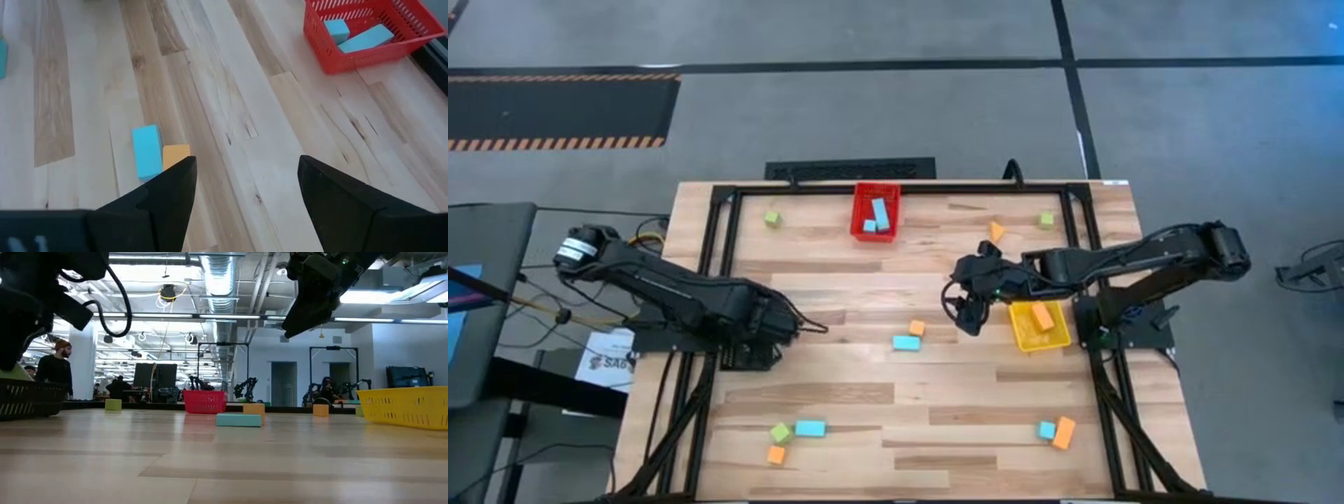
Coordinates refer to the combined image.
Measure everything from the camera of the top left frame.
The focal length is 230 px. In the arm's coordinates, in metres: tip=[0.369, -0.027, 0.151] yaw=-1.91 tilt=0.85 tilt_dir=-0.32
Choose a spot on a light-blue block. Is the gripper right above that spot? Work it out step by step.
Light-blue block: at (145, 151)
Going straight down, the gripper lands at: (239, 211)
Gap right in the image ≈ -0.105 m
Gap up in the image ≈ 0.060 m
Image right, in the arm's axes = (cos(yaw), sin(yaw)) = (cos(-1.91), sin(-1.91)) = (-0.333, -0.943)
Image up, in the arm's axes = (-sin(yaw), cos(yaw)) = (0.943, -0.333)
Move = gap right × image right + gap up × image up = -0.105 × (-0.333, -0.943) + 0.060 × (0.943, -0.333) = (0.092, 0.079) m
Target = tip + move = (0.369, -0.027) + (0.092, 0.079) = (0.461, 0.052) m
Distance to move = √(0.092² + 0.079²) = 0.121 m
Lined up (within 0.02 m)? 0.121 ≥ 0.02, so no
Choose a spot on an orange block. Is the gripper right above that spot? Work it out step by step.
Orange block: at (175, 154)
Going straight down, the gripper lands at: (239, 211)
Gap right in the image ≈ -0.068 m
Gap up in the image ≈ 0.052 m
Image right, in the arm's axes = (cos(yaw), sin(yaw)) = (cos(-1.91), sin(-1.91)) = (-0.333, -0.943)
Image up, in the arm's axes = (-sin(yaw), cos(yaw)) = (0.943, -0.333)
Move = gap right × image right + gap up × image up = -0.068 × (-0.333, -0.943) + 0.052 × (0.943, -0.333) = (0.072, 0.047) m
Target = tip + move = (0.369, -0.027) + (0.072, 0.047) = (0.441, 0.020) m
Distance to move = √(0.072² + 0.047²) = 0.086 m
Lined up (within 0.02 m)? 0.086 ≥ 0.02, so no
